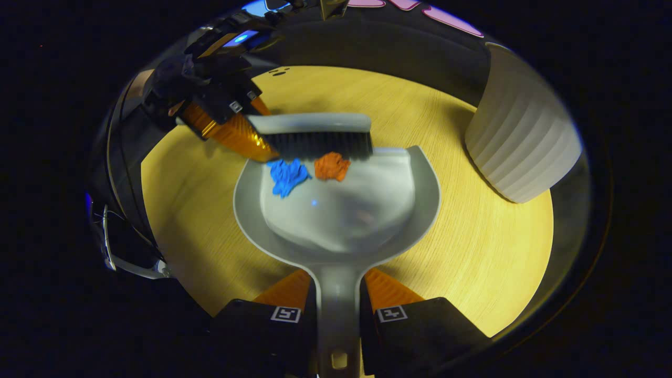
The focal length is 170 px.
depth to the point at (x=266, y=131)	153 millimeters
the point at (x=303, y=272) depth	111 millimeters
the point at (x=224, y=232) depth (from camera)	167 millimeters
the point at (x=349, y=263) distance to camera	122 millimeters
